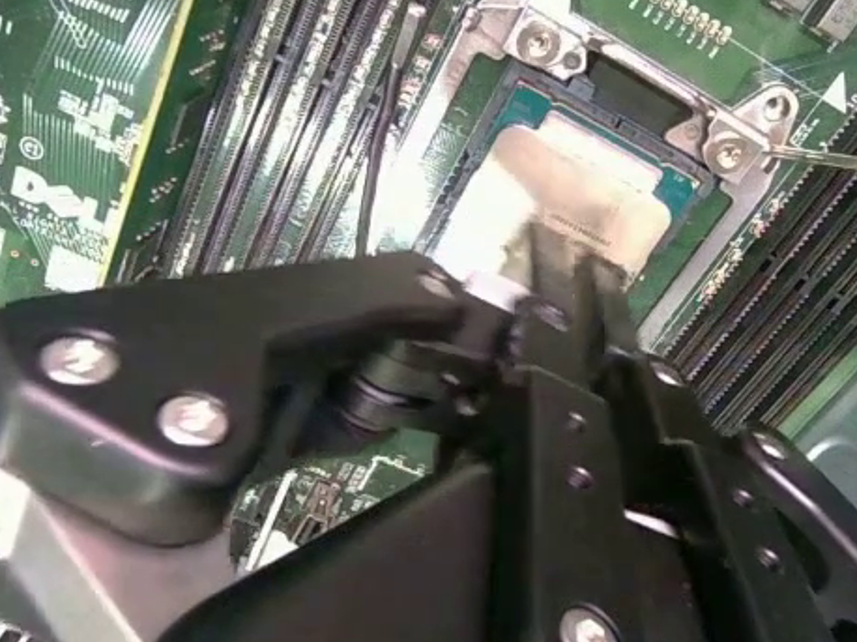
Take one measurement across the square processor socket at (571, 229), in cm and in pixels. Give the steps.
True size ≈ 4.4 cm
Endpoints: (474, 174), (640, 268)
Apparent size = sqrt((640 - 474)^2 + (268 - 174)^2) = 191 px
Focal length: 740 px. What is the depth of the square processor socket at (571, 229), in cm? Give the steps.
Distance from the camera = focal length * true size / apparent size = 740 * 4.4 / 191 = 17.0 cm
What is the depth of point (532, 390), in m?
0.099
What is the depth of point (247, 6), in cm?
14.8
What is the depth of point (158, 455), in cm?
6.4
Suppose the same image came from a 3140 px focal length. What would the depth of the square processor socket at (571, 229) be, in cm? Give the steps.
Distance from the camera = focal length * true size / apparent size = 3140 * 4.4 / 191 = 72.3 cm
